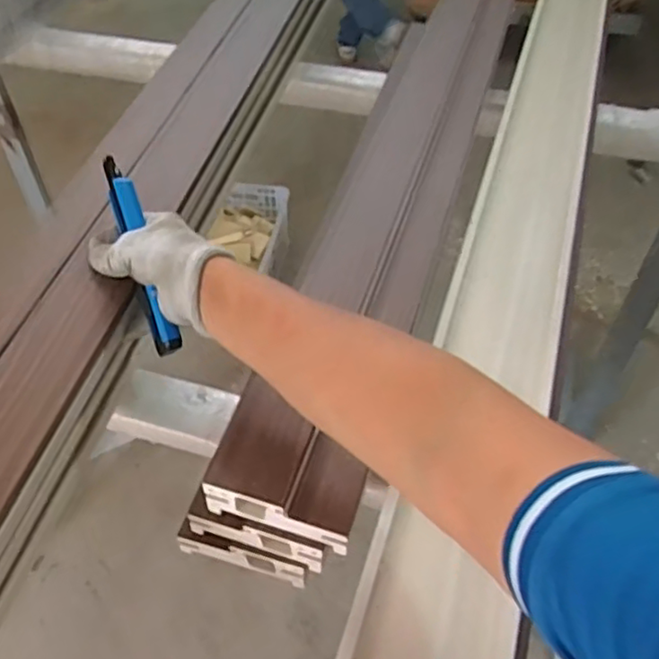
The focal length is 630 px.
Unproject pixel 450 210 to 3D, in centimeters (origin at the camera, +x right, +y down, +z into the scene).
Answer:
(12.0, -11.8, 63.6)

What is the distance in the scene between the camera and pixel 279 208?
6.986ft

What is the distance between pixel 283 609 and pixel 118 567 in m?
0.396

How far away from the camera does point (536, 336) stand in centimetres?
55.4

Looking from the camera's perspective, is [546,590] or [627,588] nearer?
[627,588]

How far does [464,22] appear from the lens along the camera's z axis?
2.806 ft

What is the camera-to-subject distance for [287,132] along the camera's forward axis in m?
2.201

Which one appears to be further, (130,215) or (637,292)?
(637,292)

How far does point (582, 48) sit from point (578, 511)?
2.818 ft

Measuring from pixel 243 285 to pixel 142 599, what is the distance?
1.227 meters

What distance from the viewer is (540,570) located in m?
0.239

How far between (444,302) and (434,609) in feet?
0.898

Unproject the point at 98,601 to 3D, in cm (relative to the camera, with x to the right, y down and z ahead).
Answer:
(-51.9, 61.0, 138.3)

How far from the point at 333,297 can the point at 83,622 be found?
1.200 metres

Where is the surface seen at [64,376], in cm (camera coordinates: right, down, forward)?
(-18.5, 3.3, 43.2)

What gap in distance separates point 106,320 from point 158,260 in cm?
7.5

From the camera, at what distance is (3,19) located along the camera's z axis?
3.352ft

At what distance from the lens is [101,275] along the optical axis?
49.1 centimetres

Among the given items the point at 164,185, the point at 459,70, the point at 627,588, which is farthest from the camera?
the point at 459,70

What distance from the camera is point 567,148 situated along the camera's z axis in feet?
2.462

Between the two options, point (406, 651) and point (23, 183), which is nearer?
point (406, 651)

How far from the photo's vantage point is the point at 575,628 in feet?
0.743

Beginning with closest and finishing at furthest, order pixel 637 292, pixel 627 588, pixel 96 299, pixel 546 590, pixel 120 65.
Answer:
pixel 627 588 < pixel 546 590 < pixel 96 299 < pixel 120 65 < pixel 637 292
